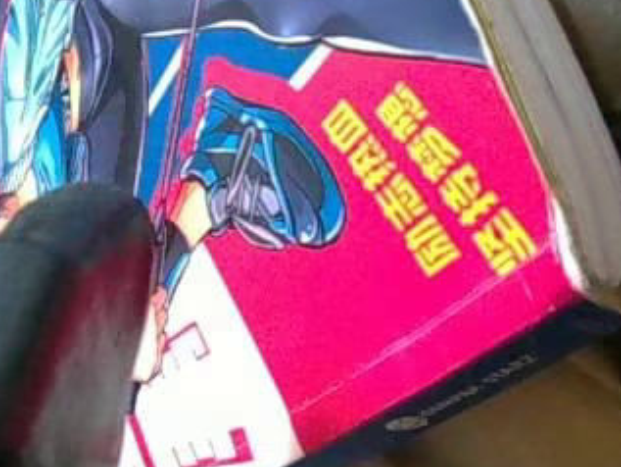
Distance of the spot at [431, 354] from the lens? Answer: 76 millimeters
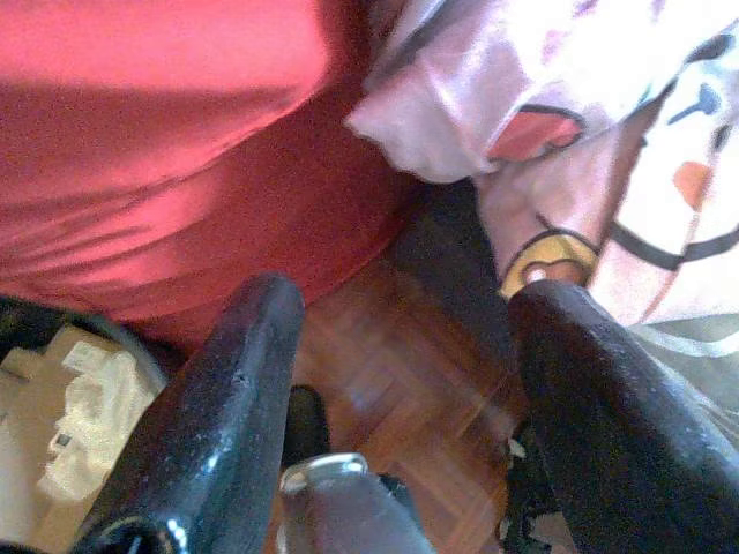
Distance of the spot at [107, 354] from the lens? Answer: 477 millimeters
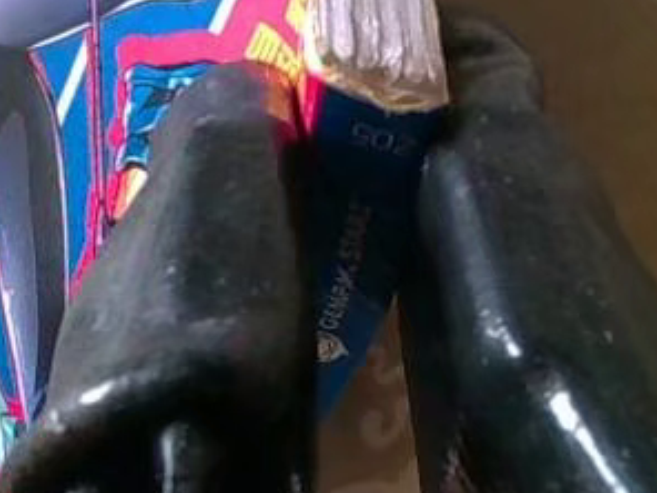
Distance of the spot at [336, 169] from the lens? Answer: 74 millimeters
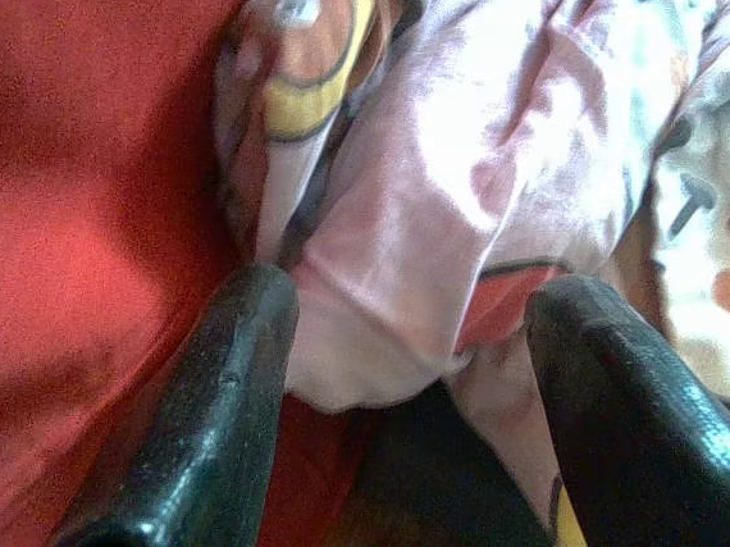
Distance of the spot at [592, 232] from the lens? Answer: 202 millimeters
